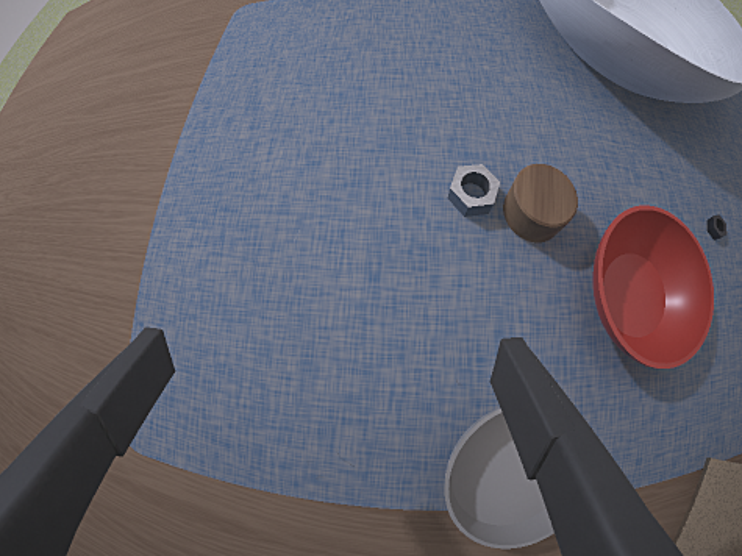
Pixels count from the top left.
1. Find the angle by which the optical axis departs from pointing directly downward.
15 degrees
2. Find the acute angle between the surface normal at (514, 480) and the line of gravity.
0 degrees
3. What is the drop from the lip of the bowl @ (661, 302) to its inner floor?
1.1 in
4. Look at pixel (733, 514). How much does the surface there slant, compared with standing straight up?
59 degrees
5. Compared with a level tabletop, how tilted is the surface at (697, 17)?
64 degrees
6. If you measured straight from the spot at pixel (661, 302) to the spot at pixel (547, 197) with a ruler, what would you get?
4.1 in
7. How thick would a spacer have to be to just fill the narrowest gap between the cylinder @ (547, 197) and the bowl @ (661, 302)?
0.8 in
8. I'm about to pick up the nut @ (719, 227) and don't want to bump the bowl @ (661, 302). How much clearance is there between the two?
2.2 in
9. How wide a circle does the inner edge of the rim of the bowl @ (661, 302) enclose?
3.3 in
